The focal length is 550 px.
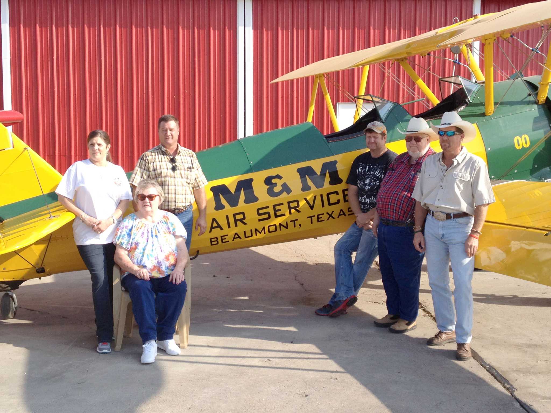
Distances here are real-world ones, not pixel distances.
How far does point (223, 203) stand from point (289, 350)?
1287mm

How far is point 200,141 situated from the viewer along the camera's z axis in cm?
954

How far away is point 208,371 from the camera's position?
3463 millimetres

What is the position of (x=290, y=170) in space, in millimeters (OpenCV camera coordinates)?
(129, -305, 4570)

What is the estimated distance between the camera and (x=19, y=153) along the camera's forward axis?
4.25 metres

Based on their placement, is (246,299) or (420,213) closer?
(420,213)

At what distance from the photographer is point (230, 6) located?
9297 millimetres

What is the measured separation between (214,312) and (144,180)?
155cm

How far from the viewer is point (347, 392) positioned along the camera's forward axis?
3.12 metres

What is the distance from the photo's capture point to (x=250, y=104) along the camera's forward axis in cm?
953

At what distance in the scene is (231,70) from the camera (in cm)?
945

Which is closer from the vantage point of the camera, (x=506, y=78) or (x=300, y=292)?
(x=300, y=292)

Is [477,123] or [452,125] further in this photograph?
[477,123]

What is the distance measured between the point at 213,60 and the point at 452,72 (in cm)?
433

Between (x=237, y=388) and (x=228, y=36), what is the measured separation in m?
7.35

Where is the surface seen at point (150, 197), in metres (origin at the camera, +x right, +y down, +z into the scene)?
(-0.84, -0.06, 3.66)

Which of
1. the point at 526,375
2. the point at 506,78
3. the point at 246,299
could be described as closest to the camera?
the point at 526,375

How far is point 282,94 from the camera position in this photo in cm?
957

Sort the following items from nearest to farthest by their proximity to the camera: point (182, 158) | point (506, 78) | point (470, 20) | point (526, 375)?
point (526, 375) < point (182, 158) < point (470, 20) < point (506, 78)

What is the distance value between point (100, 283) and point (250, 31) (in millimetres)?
6628

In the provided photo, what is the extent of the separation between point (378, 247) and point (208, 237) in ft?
4.44

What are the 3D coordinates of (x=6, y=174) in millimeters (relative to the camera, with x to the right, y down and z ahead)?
(-2089, -252, 4250)

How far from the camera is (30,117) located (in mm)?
9258
